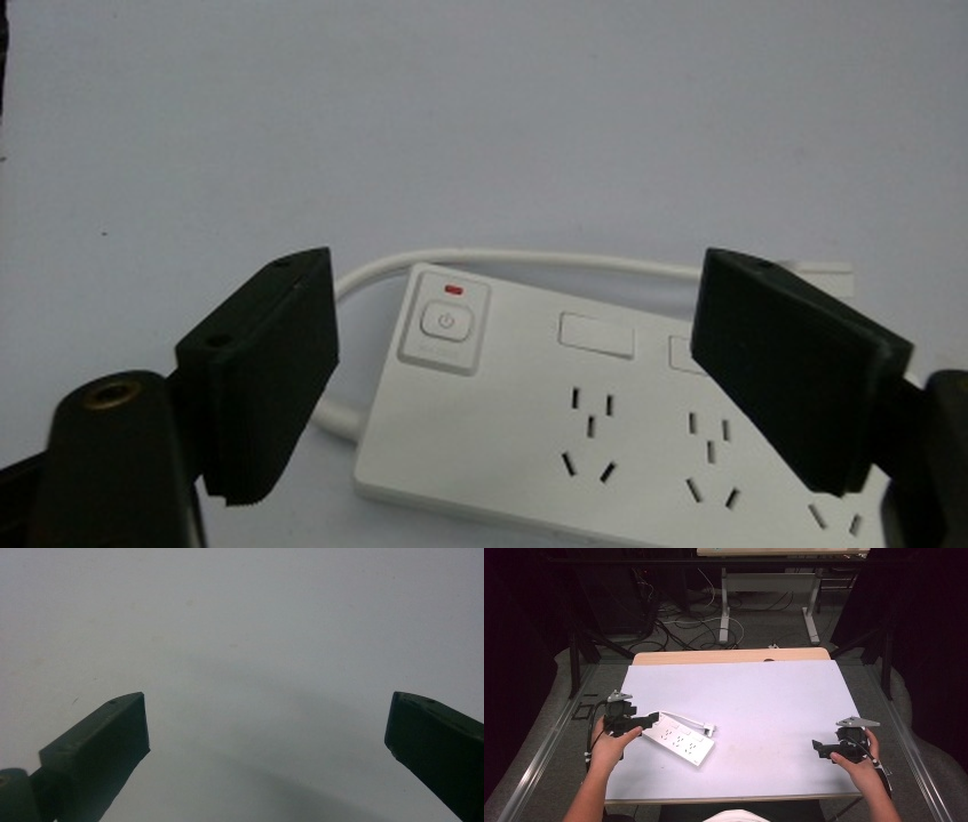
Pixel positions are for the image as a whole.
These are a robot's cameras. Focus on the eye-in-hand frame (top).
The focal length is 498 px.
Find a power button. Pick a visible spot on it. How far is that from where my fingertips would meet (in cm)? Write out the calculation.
Where the fingertips would meet: pixel (525, 306), depth ≈ 11.4 cm
Power button: pixel (446, 323), depth ≈ 18.5 cm
Forward = object depth - fingertip depth = 18.5 - 11.4 = 7.1 cm
Right of the fingertips ≈ -2.4 cm
Down from the fingertips ≈ 1.1 cm
Distance = √(forward² + right² + down²) = √(7.1² + (-2.4)² + 1.1²) = 7.6 cm
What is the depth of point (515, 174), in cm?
26.1
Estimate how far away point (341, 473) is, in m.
0.18
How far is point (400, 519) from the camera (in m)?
0.17
